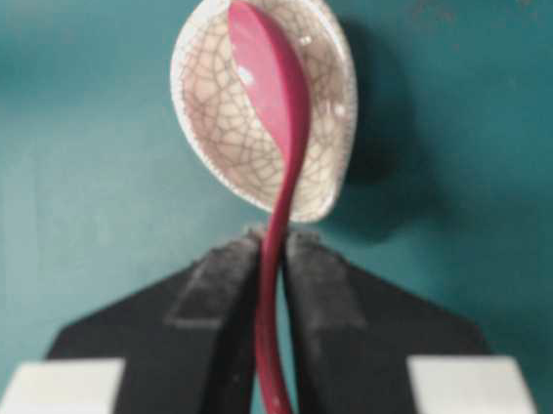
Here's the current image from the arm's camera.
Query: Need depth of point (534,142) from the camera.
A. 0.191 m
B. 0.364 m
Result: A
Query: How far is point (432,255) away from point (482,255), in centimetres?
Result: 1.5 cm.
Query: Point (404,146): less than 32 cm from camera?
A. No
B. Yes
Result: B
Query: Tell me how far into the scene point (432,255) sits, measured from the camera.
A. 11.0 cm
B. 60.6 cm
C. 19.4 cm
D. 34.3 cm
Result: C
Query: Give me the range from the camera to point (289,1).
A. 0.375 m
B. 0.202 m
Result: B
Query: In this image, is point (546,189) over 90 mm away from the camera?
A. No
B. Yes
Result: B
